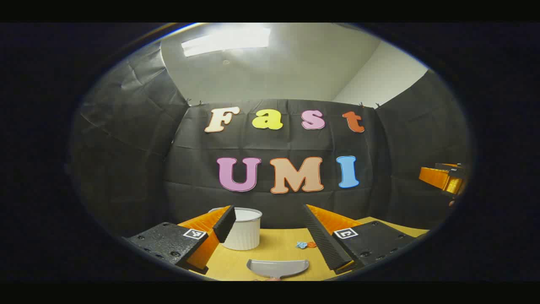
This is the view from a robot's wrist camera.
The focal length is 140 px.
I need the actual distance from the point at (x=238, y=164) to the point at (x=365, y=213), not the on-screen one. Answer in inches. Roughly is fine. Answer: The distance is about 34 inches.
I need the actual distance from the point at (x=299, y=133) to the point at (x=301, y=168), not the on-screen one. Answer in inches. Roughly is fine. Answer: The distance is about 9 inches.
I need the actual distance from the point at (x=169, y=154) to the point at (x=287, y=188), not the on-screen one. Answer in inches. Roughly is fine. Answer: The distance is about 31 inches.
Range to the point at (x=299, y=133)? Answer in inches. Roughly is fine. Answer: I'd say 29 inches.
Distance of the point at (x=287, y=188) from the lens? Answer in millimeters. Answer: 664 millimeters.
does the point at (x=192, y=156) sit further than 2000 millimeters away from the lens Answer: No
